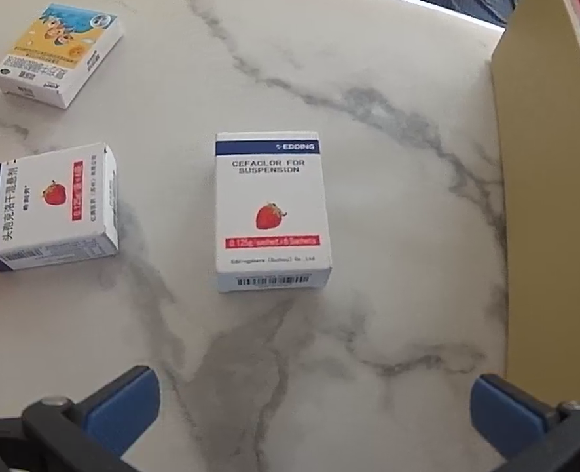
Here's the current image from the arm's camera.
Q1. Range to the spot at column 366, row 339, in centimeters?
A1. approximately 25.8 cm

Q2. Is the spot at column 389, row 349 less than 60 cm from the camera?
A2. yep

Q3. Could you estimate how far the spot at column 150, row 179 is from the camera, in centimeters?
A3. approximately 28.8 cm

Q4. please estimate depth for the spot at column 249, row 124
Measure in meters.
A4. approximately 0.308 m

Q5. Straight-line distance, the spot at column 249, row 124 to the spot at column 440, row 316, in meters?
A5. approximately 0.167 m

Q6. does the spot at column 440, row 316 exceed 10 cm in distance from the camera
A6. yep

